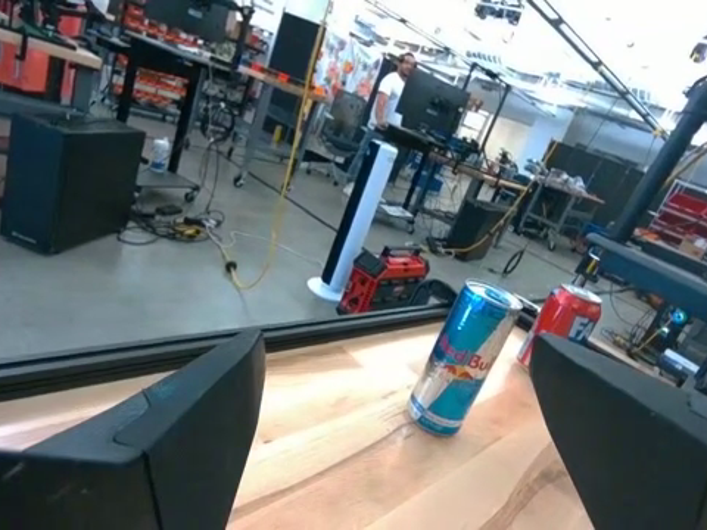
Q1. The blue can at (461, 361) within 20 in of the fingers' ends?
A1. Yes

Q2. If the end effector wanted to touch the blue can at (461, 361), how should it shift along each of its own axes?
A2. Right 3.0 in / down 5.9 in / forward 9.7 in

